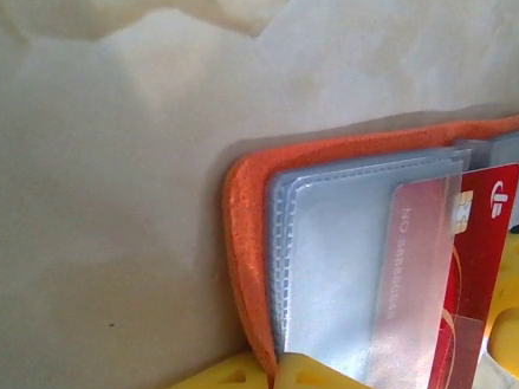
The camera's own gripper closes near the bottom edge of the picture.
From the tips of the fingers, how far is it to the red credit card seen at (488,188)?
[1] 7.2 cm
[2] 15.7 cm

[1] 7.2 cm

